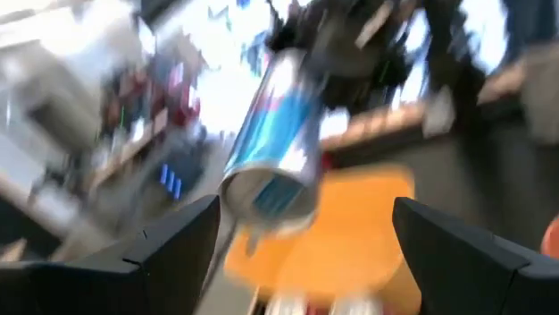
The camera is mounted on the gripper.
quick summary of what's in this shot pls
A blurry, tilted indoor view with a silver-and-blue can between two dark gripper fingers, an orange surface behind it and a cluttered background.
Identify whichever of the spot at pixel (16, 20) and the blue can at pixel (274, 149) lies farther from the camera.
Out of the spot at pixel (16, 20) and the blue can at pixel (274, 149), the one further from the camera is the spot at pixel (16, 20).
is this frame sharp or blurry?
It's blurry across most of the scene, with only the dark gripper fingers fairly sharp.
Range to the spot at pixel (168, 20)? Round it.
The depth of the spot at pixel (168, 20) is 13 feet.
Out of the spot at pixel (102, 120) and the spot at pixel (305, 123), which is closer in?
In the depth comparison of the spot at pixel (102, 120) and the spot at pixel (305, 123), the closer one is the spot at pixel (305, 123).
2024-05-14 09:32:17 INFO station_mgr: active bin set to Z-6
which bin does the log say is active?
Z-6
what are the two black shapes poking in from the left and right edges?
They look like the gripper's fingers.
